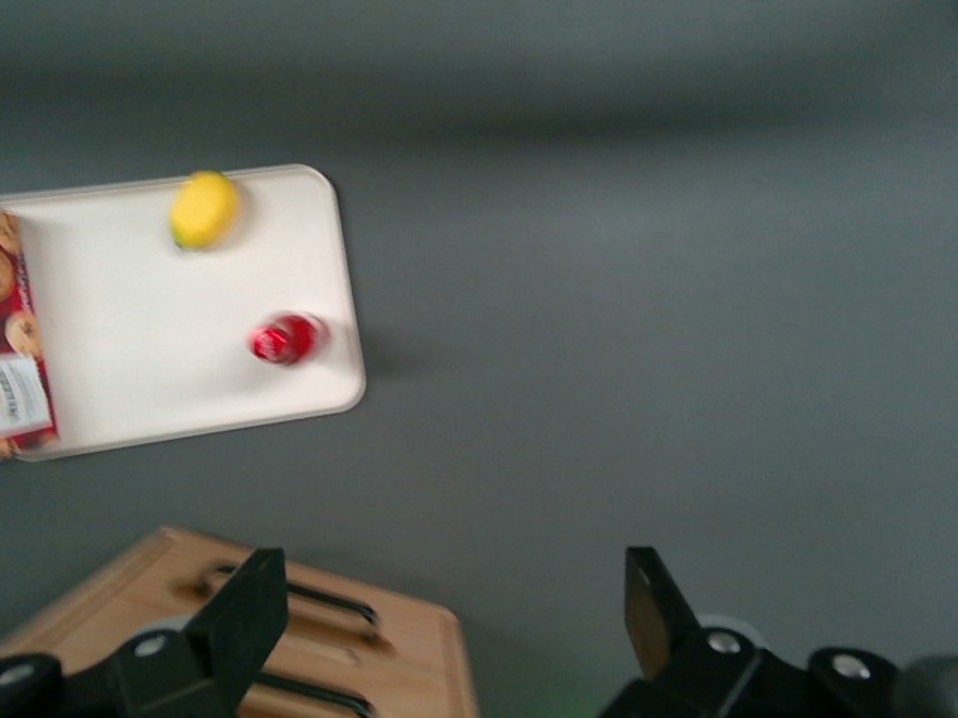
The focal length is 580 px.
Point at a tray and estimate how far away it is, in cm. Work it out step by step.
Position in the image: (136, 361)
Edges: (41, 326), (351, 291)
Size in the image = sqrt((351 - 41)^2 + (326 - 291)^2) = 312 px
Actual size: about 32.0 cm
Distance = focal length * actual size / size in the image = 580 * 32.0 / 312 = 59.5 cm
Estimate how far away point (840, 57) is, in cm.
70.1
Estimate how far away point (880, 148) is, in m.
0.716
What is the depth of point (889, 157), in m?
0.719
